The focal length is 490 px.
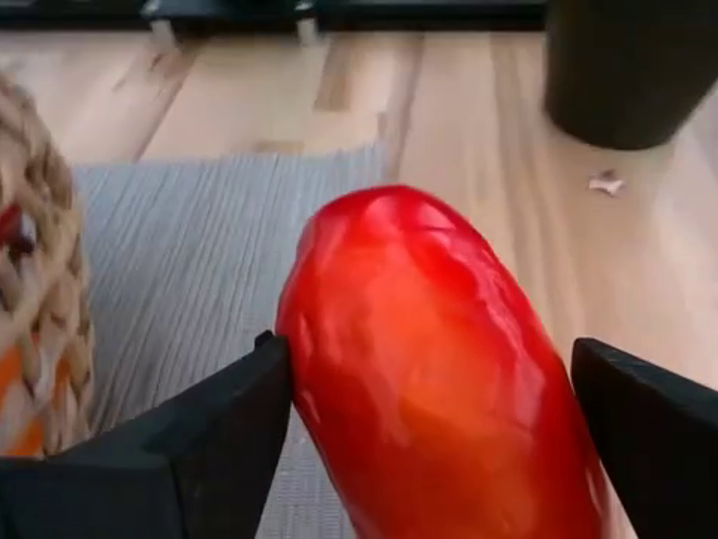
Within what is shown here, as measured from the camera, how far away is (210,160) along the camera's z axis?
283 mm

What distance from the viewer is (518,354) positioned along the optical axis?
0.315 feet

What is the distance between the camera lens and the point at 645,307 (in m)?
0.202

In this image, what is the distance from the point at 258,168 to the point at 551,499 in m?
0.234

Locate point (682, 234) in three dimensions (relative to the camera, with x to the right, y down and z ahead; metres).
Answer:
(0.160, -0.017, 0.226)

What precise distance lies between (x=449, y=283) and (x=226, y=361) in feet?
0.414

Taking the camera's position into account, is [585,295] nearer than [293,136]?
Yes

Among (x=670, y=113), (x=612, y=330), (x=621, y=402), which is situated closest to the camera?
(x=621, y=402)

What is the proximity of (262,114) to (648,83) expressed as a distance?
219 mm

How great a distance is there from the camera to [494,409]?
0.090m

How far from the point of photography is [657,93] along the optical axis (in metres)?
0.224

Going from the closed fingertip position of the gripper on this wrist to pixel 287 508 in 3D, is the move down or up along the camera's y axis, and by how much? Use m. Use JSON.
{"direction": "down", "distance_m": 0.061}

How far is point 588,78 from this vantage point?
240mm

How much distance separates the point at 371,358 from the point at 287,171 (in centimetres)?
19.7

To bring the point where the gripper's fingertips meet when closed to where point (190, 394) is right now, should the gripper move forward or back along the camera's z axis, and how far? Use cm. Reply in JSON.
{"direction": "back", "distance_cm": 3.0}

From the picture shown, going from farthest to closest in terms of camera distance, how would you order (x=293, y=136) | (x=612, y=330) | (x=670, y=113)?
(x=293, y=136)
(x=670, y=113)
(x=612, y=330)

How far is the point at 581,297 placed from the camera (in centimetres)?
20.9

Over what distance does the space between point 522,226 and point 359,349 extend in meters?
0.167

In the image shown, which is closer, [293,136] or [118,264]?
[118,264]

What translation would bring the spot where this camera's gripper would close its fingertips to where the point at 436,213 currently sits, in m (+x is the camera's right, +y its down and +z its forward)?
(0.000, -0.033, 0.009)

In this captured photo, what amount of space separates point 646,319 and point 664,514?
5.81 inches

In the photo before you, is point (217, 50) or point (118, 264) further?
point (217, 50)

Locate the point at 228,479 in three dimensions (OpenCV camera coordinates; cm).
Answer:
(-1.9, 3.1, 7.3)

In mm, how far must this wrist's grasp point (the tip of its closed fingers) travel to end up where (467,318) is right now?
14

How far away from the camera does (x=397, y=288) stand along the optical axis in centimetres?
10.2

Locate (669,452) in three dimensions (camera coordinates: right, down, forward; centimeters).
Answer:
(4.8, 2.9, 7.1)

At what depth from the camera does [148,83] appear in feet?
1.115
